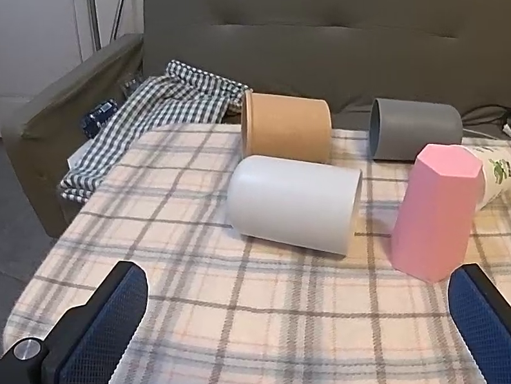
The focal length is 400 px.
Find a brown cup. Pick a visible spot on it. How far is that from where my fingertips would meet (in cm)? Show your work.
Where the fingertips would meet: at (296, 260), depth: about 13.1 cm
Brown cup: at (287, 128), depth: about 39.9 cm
Forward = object depth - fingertip depth = 39.9 - 13.1 = 26.8 cm
Right of the fingertips: about -1.0 cm
Down from the fingertips: about -6.4 cm
Total distance = sqrt(forward^2 + right^2 + down^2) = sqrt(26.8^2 + (-1.0)^2 + (-6.4)^2) = 27.6 cm
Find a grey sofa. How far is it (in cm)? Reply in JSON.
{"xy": [337, 37], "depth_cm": 103.1}
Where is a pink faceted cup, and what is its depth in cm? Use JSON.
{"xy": [434, 211], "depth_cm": 27.5}
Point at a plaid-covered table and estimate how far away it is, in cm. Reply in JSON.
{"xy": [311, 348], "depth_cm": 24.5}
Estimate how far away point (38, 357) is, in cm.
6.2
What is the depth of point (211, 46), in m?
1.08
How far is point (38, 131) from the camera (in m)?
0.74
